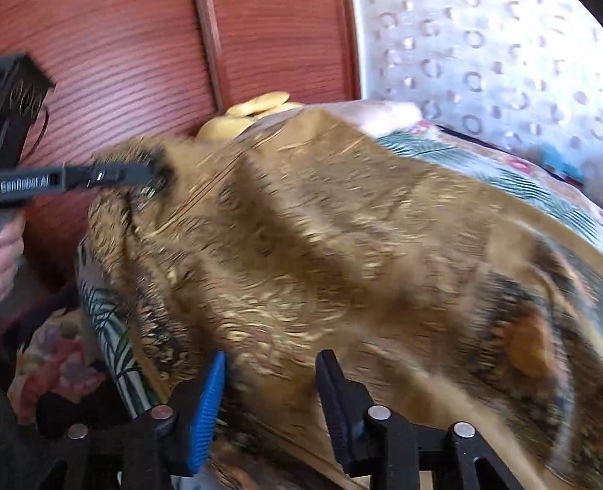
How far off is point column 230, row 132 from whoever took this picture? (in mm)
586
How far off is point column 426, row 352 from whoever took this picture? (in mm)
108
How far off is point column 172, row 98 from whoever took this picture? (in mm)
637
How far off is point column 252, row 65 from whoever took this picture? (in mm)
742
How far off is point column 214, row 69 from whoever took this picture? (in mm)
666
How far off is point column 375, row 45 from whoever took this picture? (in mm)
1754
